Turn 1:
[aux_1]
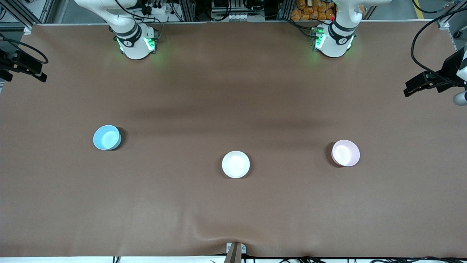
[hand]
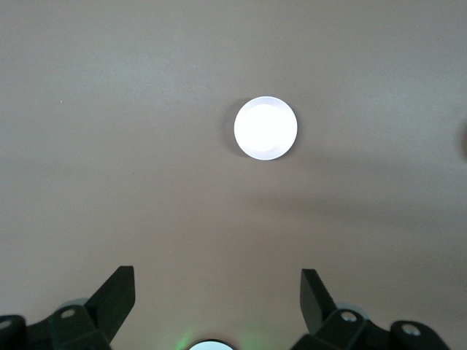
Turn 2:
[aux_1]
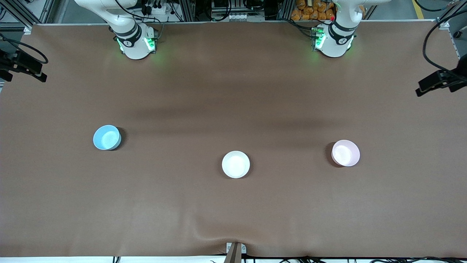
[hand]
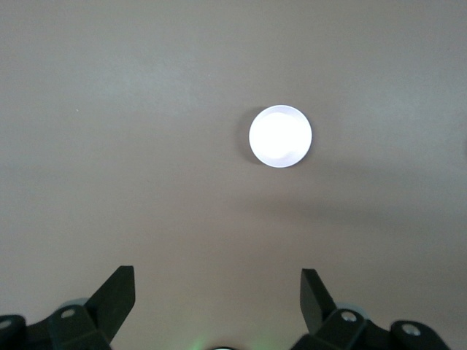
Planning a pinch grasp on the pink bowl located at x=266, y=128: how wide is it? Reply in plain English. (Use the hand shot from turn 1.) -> Best guess: 12.5 cm.
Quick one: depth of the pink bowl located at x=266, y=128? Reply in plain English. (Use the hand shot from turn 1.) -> I'd estimate 56.5 cm.
